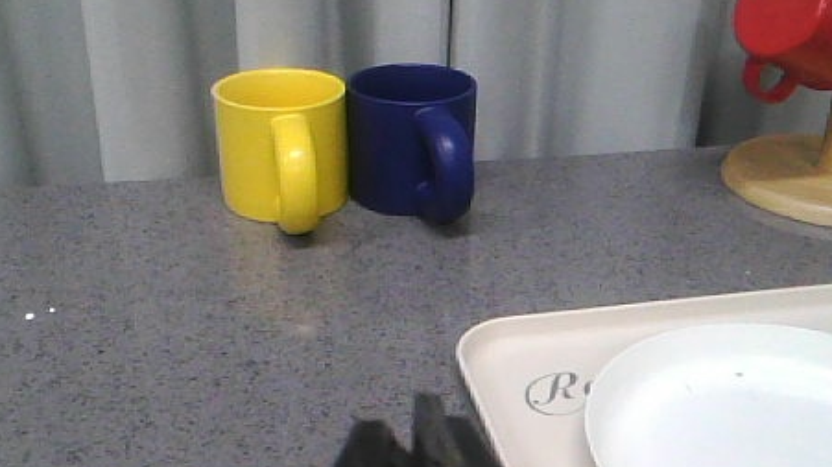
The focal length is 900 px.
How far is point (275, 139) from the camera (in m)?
0.558
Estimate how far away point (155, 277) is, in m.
0.538
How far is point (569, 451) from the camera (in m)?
0.402
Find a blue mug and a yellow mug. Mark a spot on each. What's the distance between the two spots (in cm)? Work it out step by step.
Blue mug: pixel (412, 111), depth ~ 57.2 cm
Yellow mug: pixel (281, 115), depth ~ 56.4 cm
Gap in the image plane ~ 8.2 cm
Depth gap = 57.2 - 56.4 = 0.8 cm
Distance = sqrt(gap in the image plane**2 + depth gap**2) = sqrt(8.2**2 + 0.8**2) = 8.2 cm
